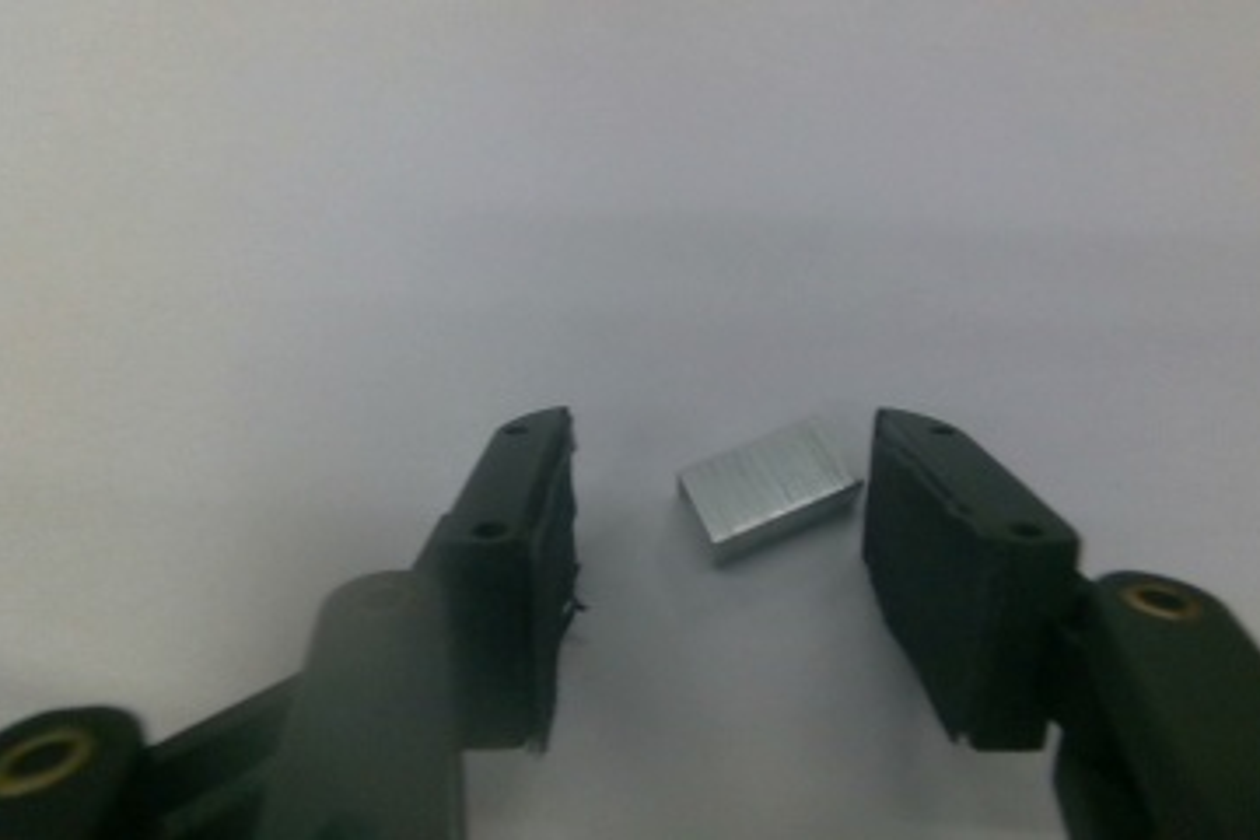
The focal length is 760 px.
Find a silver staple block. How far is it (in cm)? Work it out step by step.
Location: (768, 488)
Opposite edges: (697, 519), (840, 455)
Apparent span = √((840 − 697)² + (519 − 455)²) = 157 px
Real span ≈ 2.3 cm
Distance from the camera = focal length × real span ÷ apparent span = 760 × 2.3 ÷ 157 = 11.1 cm
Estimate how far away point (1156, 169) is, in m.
0.147
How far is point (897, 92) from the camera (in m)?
0.162
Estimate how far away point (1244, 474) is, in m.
0.113
